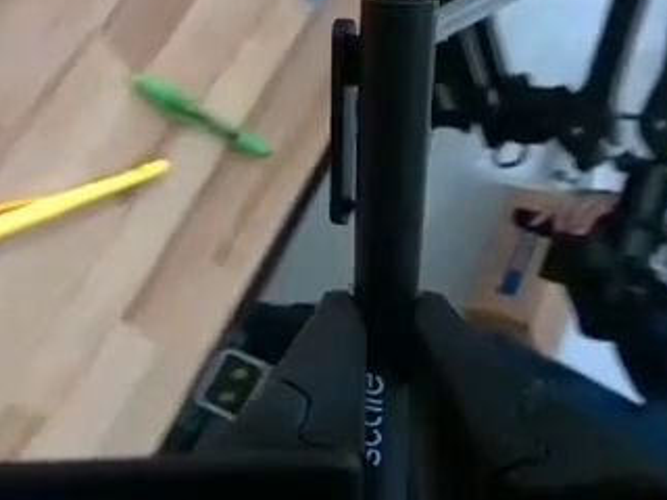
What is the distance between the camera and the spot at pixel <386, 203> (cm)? approximately 9.4 cm
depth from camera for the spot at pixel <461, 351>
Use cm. approximately 8.4 cm
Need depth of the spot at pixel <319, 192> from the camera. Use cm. approximately 58.0 cm
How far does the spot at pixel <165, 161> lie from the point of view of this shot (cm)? approximately 42.3 cm
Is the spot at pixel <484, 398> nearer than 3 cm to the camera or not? no
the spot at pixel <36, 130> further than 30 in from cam no
